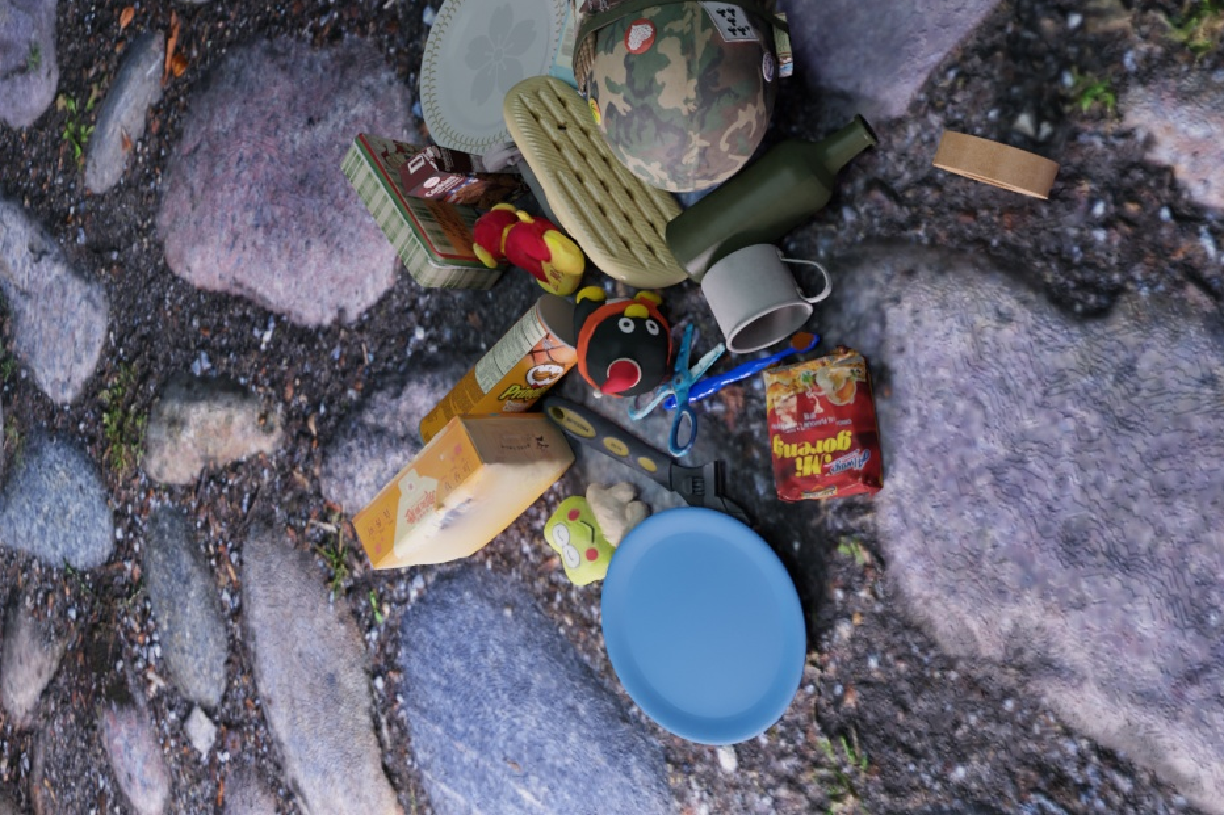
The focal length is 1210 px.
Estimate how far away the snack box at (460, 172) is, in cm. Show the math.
Edge pixels: (400, 166), (520, 186)
Real size across the view ≈ 12.9 cm
Size in the image = √((520 - 400)² + (186 - 166)²) = 122 px
Distance from the camera = focal length × real size / size in the image = 1210 × 12.9 / 122 = 127.9 cm
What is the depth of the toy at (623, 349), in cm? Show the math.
Edge pixels: (636, 292), (636, 396)
Real size across the view ≈ 9.9 cm
Size in the image = 396 - 292 = 104 px
Distance from the camera = focal length × real size / size in the image = 1210 × 9.9 / 104 = 115.2 cm
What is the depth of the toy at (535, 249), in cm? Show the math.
Edge pixels: (474, 225), (584, 272)
Real size across the view ≈ 12.4 cm
Size in the image = √((584 - 474)² + (272 - 225)²) = 120 px
Distance from the camera = focal length × real size / size in the image = 1210 × 12.4 / 120 = 125.0 cm
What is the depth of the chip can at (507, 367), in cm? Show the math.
Edge pixels: (426, 443), (569, 300)
Real size across the view ≈ 21.5 cm
Size in the image = √((569 - 426)² + (443 - 300)²) = 202 px
Distance from the camera = focal length × real size / size in the image = 1210 × 21.5 / 202 = 128.8 cm
